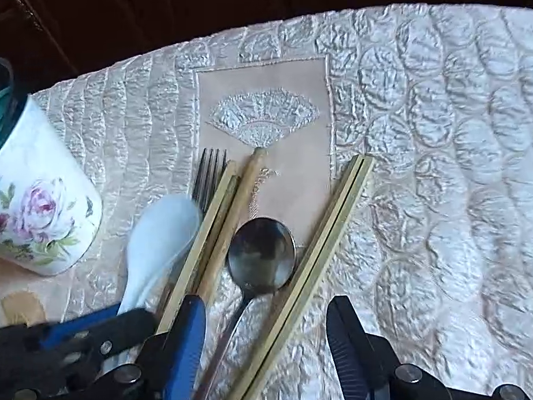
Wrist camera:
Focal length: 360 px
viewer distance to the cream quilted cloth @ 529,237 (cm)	15.1
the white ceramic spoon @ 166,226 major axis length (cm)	7.5
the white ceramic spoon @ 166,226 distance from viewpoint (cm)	23.5
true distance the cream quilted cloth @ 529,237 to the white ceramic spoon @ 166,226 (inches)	8.8
